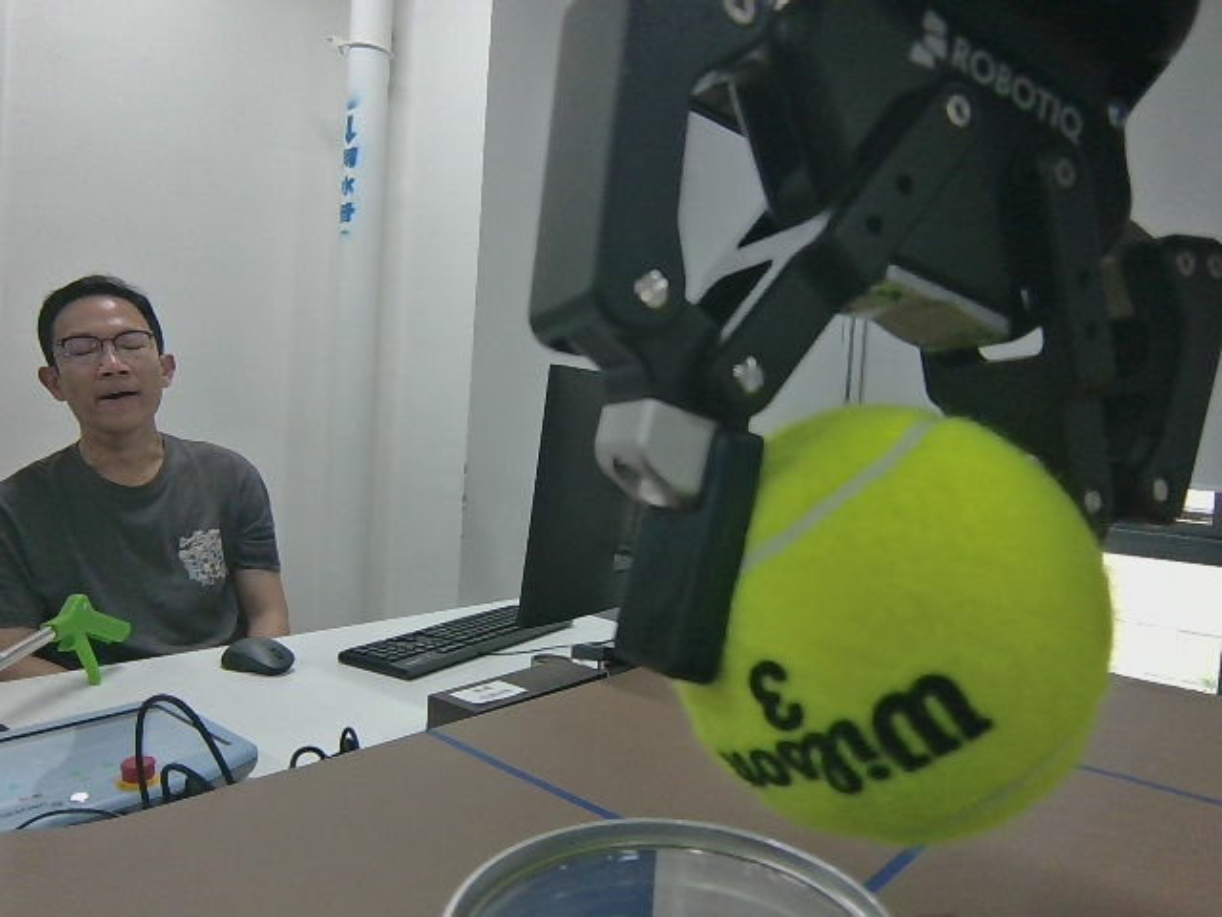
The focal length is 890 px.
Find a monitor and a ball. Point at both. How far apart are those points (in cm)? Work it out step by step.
Monitor: pixel (583, 520), depth ≈ 112.9 cm
Ball: pixel (905, 692), depth ≈ 12.7 cm
Gap in the image plane ≈ 8.8 cm
Depth gap = 112.9 − 12.7 = 100.2 cm
Straight-line distance = √(gap in the image plane² + depth gap²) = √(8.8² + 100.2²) = 100.6 cm
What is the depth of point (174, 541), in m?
1.52
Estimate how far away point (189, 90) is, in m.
2.44
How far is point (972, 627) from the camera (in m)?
0.12
